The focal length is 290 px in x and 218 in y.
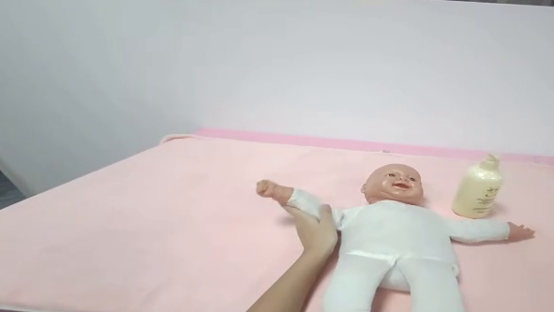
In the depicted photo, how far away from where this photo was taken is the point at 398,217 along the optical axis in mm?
424

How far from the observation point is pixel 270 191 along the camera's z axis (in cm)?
48.9

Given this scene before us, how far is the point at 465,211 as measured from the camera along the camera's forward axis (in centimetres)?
48.2

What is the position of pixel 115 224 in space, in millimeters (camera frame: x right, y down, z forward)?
(-265, 160, 588)

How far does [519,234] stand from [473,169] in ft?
0.567

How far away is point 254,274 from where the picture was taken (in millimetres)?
417

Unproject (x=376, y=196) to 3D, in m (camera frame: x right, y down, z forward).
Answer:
(0.173, 0.091, 0.496)

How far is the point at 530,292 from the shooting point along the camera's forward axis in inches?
11.04

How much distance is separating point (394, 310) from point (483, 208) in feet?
1.066

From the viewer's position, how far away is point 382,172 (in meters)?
0.523

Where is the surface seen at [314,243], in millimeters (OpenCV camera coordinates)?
(50, 164, 407)

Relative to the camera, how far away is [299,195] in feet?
1.612

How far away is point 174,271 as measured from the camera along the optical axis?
44.9cm

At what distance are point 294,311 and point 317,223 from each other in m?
0.163

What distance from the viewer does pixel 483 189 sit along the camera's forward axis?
44.8cm
